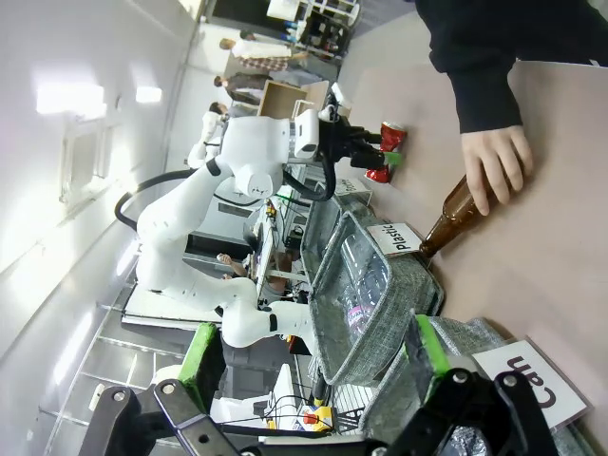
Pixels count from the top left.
depth of the spot at (258, 221)
Answer in a sentence.

The estimated depth of the spot at (258, 221) from the camera is 3260 mm.

depth of the spot at (306, 16)
Answer in a sentence.

The estimated depth of the spot at (306, 16) from the camera is 4523 mm.

depth of the spot at (586, 290)
Answer in a sentence.

The estimated depth of the spot at (586, 290) from the camera is 240 mm.

depth of the spot at (500, 291)
Answer in a sentence.

The estimated depth of the spot at (500, 291) from the camera is 357 mm.

depth of the spot at (206, 95)
Answer in a sentence.

The estimated depth of the spot at (206, 95) from the camera is 5417 mm.

depth of the spot at (502, 111)
Answer in a sentence.

The estimated depth of the spot at (502, 111) from the camera is 324 mm.

Distance of the spot at (206, 95) relative to the spot at (306, 16)? Answer in a sentence.

The distance separating the spot at (306, 16) and the spot at (206, 95) is roughly 2136 mm.

